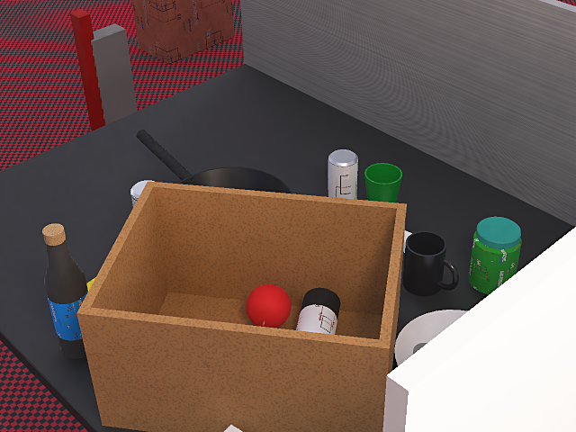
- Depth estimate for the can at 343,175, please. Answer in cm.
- I'd say 155 centimetres.
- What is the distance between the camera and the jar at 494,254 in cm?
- It's about 139 centimetres away.
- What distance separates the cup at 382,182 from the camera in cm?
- Its depth is about 164 centimetres.
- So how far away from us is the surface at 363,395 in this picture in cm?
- Looks like 112 centimetres.
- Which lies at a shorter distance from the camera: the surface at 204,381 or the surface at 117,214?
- Should be the surface at 204,381.
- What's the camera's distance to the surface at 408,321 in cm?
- I'd say 141 centimetres.
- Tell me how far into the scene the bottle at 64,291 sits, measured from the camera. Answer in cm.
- The depth is 127 centimetres.
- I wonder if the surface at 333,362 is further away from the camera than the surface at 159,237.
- no
